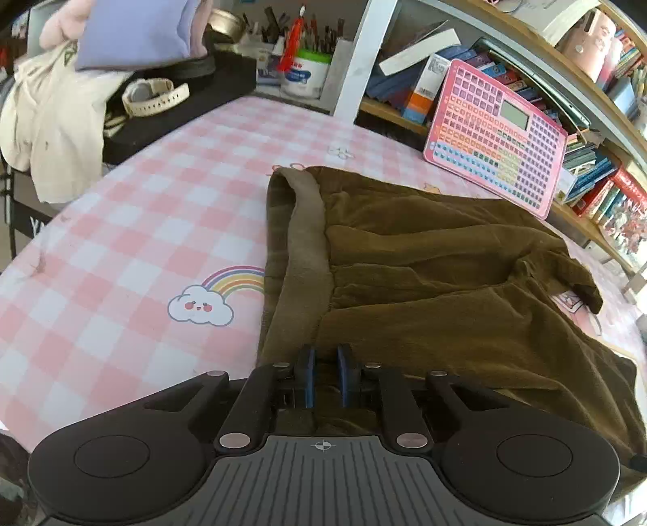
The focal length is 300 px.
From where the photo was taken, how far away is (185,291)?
18.5 centimetres

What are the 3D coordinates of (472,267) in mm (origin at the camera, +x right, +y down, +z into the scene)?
(129, -10, 242)

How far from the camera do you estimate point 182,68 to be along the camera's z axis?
0.34 m

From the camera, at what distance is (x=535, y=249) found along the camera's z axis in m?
0.29

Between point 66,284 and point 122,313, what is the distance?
5.7 centimetres

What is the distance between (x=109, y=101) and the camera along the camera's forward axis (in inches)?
11.25

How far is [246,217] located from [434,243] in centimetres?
15.9

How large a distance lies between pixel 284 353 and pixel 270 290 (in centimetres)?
6.3

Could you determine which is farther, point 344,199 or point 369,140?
point 369,140

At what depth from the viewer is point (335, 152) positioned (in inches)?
15.26

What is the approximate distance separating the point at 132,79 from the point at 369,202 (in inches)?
15.48

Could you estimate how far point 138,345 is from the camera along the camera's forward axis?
0.15 meters

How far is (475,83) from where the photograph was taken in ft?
1.36

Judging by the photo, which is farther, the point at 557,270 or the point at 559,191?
the point at 559,191

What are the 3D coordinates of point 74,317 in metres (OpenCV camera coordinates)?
(-0.161, 0.025, 0.144)

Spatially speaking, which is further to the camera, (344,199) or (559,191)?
(559,191)

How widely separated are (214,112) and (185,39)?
0.13m

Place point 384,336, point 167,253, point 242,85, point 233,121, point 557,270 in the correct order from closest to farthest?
point 384,336, point 167,253, point 557,270, point 233,121, point 242,85

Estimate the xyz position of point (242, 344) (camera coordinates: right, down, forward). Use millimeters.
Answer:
(-49, 39, 173)

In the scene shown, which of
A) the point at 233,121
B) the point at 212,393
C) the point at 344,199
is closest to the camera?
the point at 212,393

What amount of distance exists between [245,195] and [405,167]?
0.875 feet

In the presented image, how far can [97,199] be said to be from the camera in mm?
214

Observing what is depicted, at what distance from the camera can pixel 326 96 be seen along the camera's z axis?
20.99 inches
